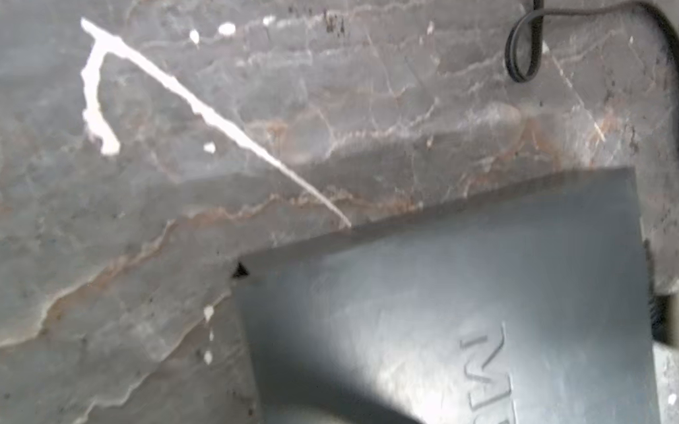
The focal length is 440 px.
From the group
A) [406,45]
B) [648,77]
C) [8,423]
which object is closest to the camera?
[8,423]

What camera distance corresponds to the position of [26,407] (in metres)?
0.091

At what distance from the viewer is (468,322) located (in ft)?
0.313

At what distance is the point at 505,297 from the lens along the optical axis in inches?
3.87

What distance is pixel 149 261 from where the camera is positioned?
0.098m

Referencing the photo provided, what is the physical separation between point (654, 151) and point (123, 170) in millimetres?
161

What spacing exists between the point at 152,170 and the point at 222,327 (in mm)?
37

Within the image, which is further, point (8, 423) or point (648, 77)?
point (648, 77)

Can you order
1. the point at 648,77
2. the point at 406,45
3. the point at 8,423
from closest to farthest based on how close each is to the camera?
the point at 8,423 < the point at 406,45 < the point at 648,77

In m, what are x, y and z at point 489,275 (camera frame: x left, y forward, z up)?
(-0.033, 0.097, -0.013)

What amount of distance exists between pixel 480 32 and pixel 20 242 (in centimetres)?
12.0

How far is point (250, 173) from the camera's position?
0.105 meters

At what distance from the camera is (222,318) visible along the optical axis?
0.339 feet

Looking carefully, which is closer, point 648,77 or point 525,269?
point 525,269

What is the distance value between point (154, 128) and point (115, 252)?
2.6cm

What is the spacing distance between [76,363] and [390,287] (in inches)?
2.67

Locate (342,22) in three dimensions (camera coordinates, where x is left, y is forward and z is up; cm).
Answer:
(-0.1, 11.1, 4.3)

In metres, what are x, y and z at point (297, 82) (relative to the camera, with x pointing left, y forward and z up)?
(0.010, 0.108, 0.029)

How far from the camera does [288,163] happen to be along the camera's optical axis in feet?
0.353

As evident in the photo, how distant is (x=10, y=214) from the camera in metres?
0.090

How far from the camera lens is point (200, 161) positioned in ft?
0.332

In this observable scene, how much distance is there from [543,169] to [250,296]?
97 mm
